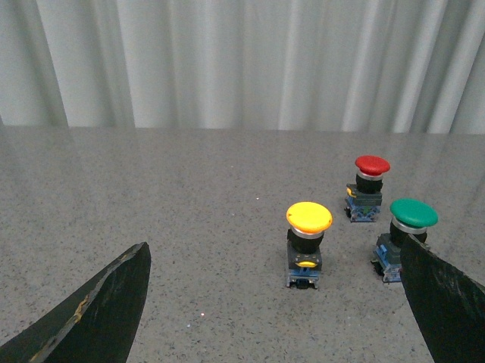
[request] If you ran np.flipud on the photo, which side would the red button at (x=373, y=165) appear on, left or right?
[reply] Right.
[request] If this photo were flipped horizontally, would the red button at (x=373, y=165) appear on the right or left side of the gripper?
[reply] Left.
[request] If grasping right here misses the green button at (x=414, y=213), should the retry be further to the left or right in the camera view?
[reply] Right.
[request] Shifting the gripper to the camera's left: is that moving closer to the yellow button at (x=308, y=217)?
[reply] No.
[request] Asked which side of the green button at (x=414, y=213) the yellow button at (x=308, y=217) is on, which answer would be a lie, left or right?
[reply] Right.
